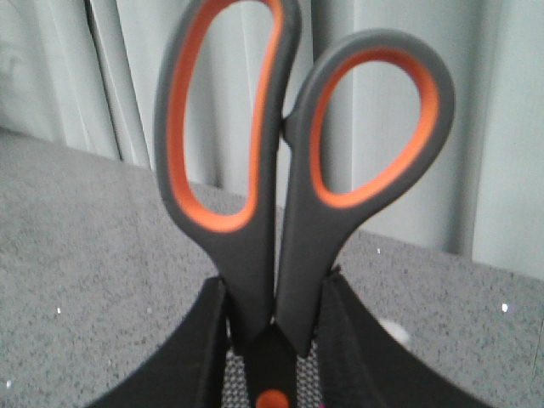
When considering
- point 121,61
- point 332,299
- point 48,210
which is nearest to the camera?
point 332,299

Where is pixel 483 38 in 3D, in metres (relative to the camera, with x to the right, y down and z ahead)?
(0.168, -0.127, 0.340)

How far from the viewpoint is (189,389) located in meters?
0.066

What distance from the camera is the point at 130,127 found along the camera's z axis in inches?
23.12

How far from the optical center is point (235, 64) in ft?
1.601

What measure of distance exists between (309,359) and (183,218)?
6.1cm

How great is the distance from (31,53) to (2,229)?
0.347 m

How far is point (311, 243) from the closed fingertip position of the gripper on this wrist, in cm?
2.1

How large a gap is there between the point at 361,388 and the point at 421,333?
26.0 cm

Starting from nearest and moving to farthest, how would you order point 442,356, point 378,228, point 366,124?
point 442,356, point 366,124, point 378,228

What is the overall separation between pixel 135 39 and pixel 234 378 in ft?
1.567

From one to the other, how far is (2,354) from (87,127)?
1.405 ft

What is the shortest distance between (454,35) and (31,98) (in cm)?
67.3

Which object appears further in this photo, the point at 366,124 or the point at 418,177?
the point at 366,124

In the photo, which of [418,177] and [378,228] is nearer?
[418,177]

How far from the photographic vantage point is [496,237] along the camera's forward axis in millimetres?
369

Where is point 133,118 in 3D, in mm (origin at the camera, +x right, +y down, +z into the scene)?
(-196, -106, 578)

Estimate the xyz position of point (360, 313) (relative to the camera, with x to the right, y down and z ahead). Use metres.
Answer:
(0.018, 0.025, 0.090)

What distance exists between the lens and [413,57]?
10.9 cm

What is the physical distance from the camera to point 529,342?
288 millimetres

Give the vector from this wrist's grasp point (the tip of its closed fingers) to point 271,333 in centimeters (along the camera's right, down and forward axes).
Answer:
(-0.2, 0.8, 0.3)

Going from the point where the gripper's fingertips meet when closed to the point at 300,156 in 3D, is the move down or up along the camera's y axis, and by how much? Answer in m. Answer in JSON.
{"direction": "up", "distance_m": 0.043}

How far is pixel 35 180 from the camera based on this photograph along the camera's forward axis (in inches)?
22.64

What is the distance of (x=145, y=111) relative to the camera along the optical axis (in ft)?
1.816

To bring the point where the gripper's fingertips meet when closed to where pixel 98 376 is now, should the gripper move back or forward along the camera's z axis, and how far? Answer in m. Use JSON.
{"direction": "forward", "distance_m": 0.156}

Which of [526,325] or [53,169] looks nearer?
[526,325]

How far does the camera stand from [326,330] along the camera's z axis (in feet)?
0.312
